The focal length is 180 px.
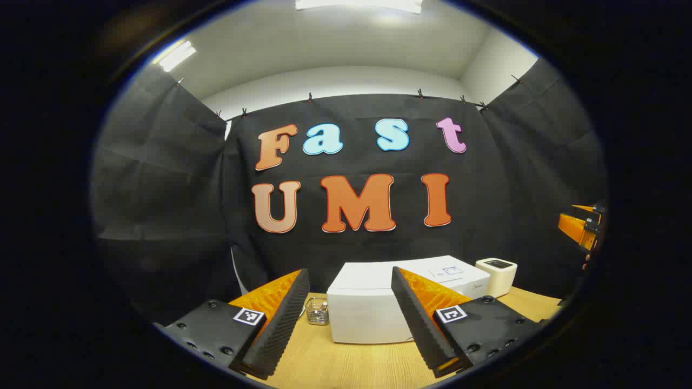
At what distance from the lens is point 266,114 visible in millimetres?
1067

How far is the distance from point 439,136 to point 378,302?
1.007 metres

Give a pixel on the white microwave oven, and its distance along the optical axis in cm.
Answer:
[367, 313], 31.5 cm

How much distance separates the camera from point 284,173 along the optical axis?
0.931 m

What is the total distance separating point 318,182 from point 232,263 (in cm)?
80.7

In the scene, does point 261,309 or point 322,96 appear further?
point 322,96

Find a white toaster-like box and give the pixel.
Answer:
[496, 275]

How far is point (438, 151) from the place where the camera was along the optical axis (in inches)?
33.42

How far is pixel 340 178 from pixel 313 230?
334mm

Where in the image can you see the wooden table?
(335, 367)

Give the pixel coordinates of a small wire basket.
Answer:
(317,311)

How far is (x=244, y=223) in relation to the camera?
933 millimetres

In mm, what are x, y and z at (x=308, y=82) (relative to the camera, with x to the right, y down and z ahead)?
(-364, -1296, 1335)

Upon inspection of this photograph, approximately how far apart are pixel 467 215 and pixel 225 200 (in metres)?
1.414

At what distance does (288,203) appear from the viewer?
89.6cm

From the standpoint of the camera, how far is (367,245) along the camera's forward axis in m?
0.811

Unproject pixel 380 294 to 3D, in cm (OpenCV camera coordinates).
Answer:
(7.7, 24.2, 32.0)

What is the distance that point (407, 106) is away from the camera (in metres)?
0.970

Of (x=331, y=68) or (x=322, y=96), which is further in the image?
(x=331, y=68)

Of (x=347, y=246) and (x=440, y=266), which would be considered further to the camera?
(x=347, y=246)

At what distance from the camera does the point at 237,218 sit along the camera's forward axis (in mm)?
923
